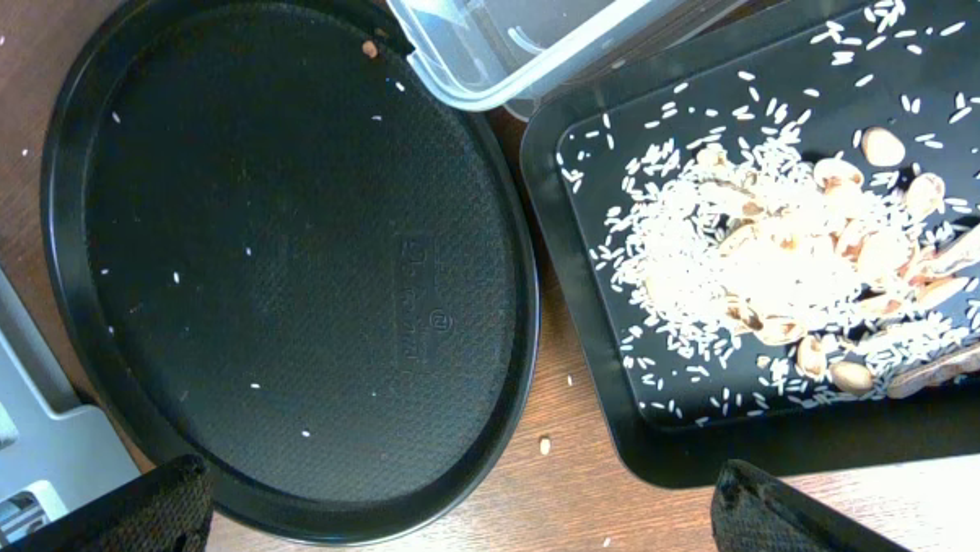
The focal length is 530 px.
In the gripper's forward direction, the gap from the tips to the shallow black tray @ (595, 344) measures 0.16 m.
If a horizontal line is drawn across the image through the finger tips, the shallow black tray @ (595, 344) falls above it.
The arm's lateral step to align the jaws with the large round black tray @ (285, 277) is 0.11 m to the left.
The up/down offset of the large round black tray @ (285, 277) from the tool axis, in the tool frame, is 0.06 m down.
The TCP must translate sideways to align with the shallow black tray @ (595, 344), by 0.07 m to the right.
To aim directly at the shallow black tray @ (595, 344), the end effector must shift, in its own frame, down.
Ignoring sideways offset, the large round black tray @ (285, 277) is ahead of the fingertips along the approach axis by 0.24 m.
